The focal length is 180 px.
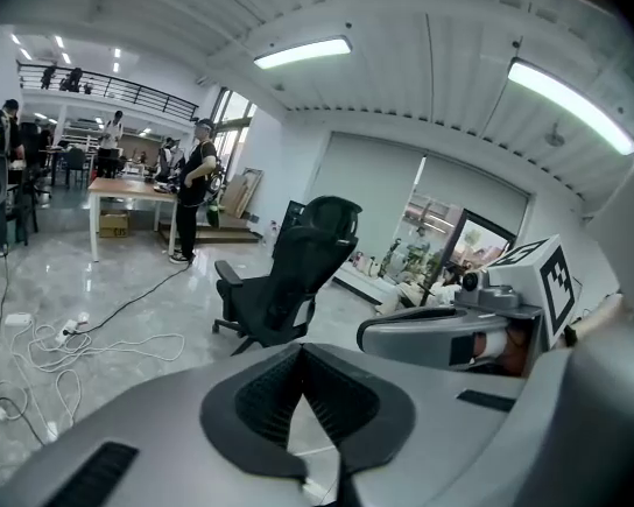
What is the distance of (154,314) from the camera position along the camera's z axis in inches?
40.48

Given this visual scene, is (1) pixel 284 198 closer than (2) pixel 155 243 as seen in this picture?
No

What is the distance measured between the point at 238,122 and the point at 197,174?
5.285m

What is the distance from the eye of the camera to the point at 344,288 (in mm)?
3116

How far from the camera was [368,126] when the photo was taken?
2668 mm

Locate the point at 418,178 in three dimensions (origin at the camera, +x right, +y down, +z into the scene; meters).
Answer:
(1.707, -1.237, 2.631)

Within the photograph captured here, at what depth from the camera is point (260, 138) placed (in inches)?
156.64

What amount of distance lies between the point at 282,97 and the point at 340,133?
1.424m

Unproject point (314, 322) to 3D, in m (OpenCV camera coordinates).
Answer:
(-0.025, 0.765, 1.871)

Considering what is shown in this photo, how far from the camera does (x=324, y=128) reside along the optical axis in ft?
10.462

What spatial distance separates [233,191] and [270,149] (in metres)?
1.420

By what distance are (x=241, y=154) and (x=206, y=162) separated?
3531mm

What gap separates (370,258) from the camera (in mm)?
2956

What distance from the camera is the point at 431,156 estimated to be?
2.483 metres

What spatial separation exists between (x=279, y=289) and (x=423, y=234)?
2.744 meters

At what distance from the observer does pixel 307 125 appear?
11.042 feet

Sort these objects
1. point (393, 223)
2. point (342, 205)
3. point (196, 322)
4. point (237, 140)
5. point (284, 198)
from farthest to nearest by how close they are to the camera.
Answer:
point (237, 140) > point (284, 198) > point (393, 223) > point (196, 322) > point (342, 205)

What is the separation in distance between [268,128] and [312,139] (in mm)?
1459

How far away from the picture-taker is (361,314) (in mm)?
2434

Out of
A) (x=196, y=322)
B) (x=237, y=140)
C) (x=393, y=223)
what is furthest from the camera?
(x=237, y=140)

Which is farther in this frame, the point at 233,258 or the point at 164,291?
the point at 233,258

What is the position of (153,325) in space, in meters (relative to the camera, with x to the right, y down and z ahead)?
(-1.216, 0.544, 0.937)
